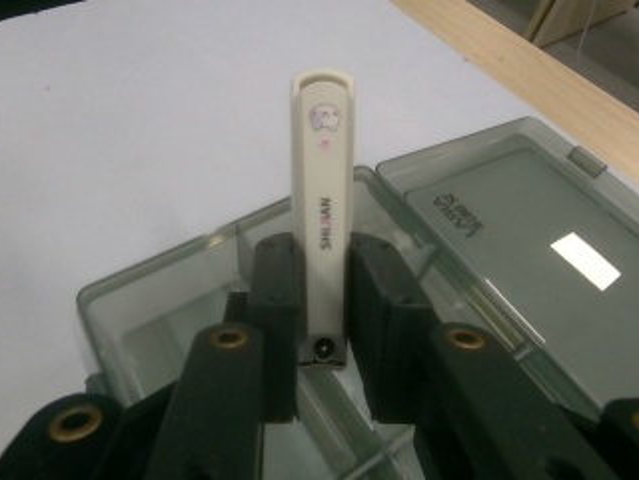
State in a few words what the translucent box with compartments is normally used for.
Storing and sorting small items
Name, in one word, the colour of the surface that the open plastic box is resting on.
White
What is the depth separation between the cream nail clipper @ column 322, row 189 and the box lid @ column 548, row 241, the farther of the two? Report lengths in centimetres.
Roughly 14.5 centimetres.
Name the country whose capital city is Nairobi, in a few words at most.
Kenya
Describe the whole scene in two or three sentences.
A black gripper holds a cream nail clipper upright, with a small animal cartoon and lettering on it. Behind and below it, an open, translucent grey plastic box with compartments rests on a white surface. A strip of light wood runs along the upper right.
